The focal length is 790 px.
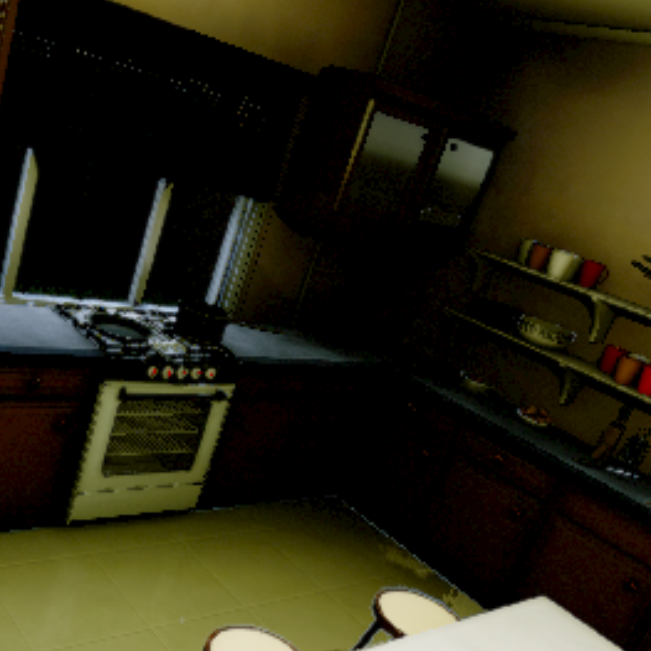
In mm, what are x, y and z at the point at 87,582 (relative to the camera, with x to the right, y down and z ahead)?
(-975, 1056, 3041)

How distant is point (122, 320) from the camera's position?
3.46m

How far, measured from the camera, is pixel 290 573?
12.2 ft

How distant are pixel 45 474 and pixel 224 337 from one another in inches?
46.3

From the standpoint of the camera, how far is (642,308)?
418 cm

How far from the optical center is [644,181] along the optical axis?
4.36 m

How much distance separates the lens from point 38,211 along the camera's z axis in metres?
7.68

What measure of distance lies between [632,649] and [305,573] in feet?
4.68

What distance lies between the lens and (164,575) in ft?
10.8

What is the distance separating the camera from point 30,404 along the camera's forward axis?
300 centimetres

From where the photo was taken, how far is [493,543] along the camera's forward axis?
4.06 m

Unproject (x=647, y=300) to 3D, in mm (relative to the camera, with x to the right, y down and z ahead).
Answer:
(1529, -94, 4297)

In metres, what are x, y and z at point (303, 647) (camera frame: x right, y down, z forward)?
(-0.11, 1.33, 3.19)

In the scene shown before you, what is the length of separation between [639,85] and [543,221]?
2.53ft

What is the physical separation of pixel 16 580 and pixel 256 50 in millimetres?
2714

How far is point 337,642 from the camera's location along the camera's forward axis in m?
3.31
